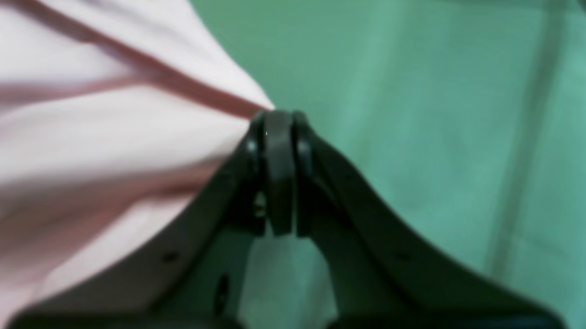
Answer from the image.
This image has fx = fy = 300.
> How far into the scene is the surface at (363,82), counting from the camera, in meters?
0.191 m.
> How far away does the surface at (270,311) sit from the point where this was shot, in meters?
0.162 m.
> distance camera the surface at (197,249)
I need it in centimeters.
6.0 cm.
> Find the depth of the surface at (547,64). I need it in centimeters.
24.5 cm.
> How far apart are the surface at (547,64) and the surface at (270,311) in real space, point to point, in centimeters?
29.0 cm.
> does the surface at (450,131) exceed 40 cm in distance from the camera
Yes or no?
No.
